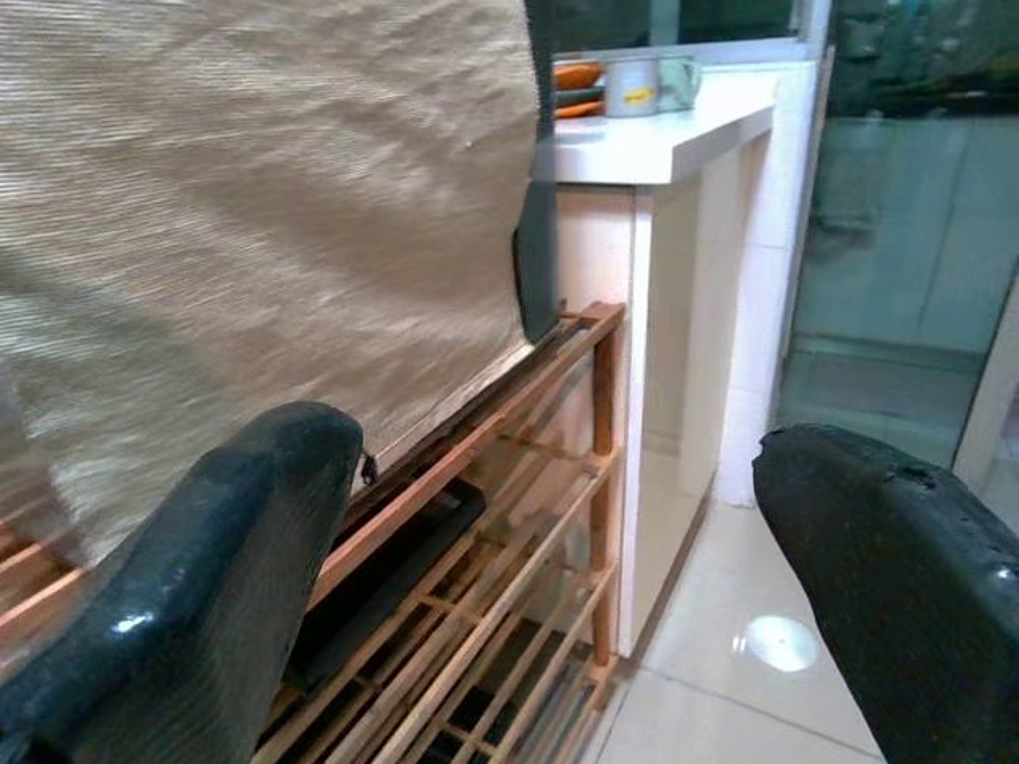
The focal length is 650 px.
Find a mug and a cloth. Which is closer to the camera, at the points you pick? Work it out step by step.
Mug: pixel (645, 83), depth ≈ 90.4 cm
Cloth: pixel (257, 223), depth ≈ 29.0 cm
Depths: 29.0 < 90.4
Closer to the camera: cloth
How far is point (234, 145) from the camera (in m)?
0.27
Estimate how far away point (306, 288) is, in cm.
32.1
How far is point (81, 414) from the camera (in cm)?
24.6
